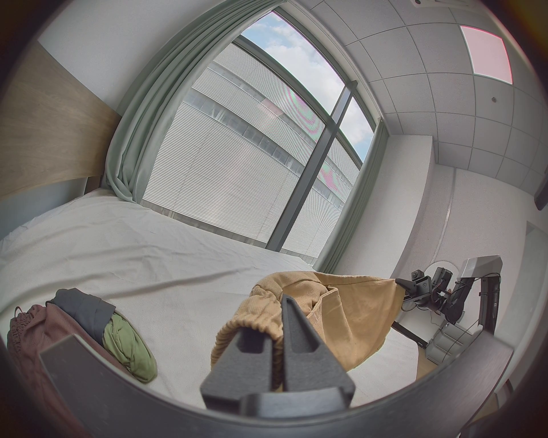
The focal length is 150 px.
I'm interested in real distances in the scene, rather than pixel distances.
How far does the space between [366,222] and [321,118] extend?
1.561 m

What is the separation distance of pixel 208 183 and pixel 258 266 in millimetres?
745

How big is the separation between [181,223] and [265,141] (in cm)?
98.8

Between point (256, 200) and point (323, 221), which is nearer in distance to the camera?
point (256, 200)

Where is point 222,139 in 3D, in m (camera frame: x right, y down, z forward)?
(-0.400, -0.634, 1.047)

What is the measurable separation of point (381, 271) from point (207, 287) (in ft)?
6.674

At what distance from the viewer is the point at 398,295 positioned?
0.249 metres

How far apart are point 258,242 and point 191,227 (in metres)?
0.712

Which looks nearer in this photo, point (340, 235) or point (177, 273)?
point (177, 273)

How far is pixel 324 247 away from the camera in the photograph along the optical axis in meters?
1.900

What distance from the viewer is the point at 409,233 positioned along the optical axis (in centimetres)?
148.4

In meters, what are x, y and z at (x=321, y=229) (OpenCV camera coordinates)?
(0.620, 0.131, 1.846)

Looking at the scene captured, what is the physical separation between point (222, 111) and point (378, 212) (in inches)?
89.34

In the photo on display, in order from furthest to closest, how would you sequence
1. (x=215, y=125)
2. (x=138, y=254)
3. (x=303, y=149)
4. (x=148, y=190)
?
(x=303, y=149)
(x=215, y=125)
(x=148, y=190)
(x=138, y=254)

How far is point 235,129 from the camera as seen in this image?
3.526 ft

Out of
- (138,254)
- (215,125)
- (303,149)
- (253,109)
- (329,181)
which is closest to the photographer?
(138,254)

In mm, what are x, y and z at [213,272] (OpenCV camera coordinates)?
(-265, 238, 607)

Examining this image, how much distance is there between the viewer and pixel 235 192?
1.242m

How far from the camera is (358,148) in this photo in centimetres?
193.9

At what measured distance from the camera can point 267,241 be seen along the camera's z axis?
62.20 inches

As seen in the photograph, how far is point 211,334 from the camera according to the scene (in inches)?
12.48

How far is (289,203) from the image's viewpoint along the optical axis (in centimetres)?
158.2

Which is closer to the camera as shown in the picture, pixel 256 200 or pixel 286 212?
pixel 256 200
